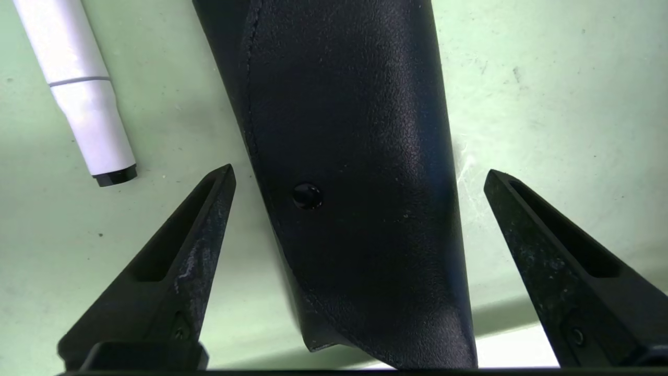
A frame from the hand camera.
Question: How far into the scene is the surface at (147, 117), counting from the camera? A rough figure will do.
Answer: about 13cm

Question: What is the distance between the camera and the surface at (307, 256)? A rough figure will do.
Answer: about 12cm

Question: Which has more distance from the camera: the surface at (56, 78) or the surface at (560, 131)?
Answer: the surface at (560, 131)

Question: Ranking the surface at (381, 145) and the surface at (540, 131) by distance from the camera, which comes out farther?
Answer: the surface at (540, 131)

